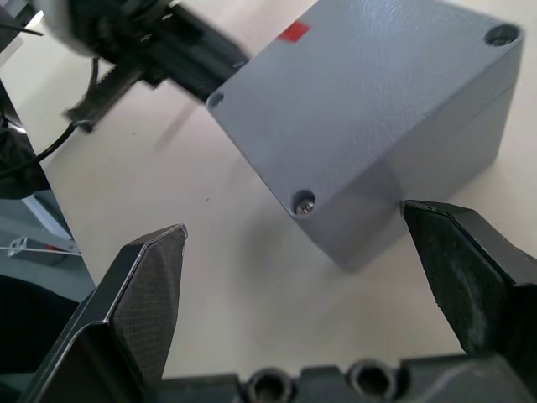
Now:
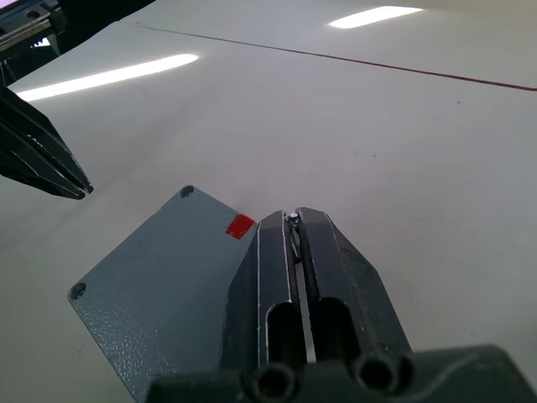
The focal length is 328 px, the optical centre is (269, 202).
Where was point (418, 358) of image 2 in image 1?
on the gripper
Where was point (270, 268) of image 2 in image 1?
on the gripper
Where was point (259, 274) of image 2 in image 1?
on the gripper
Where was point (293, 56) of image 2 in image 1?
out of view
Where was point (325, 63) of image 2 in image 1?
out of view
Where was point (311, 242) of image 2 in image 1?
on the gripper
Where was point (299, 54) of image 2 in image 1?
out of view
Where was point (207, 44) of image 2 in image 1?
out of view
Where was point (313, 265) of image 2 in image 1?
on the gripper
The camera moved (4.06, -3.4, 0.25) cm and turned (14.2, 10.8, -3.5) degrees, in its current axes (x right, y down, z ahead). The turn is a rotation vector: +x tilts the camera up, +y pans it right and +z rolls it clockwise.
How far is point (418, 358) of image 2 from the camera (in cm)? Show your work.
Match in image 1: it moves with the camera, so can't triangulate
Estimated depth ≈ 5.2 cm
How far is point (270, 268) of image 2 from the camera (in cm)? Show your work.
Match in image 1: it moves with the camera, so can't triangulate
Estimated depth ≈ 7.2 cm
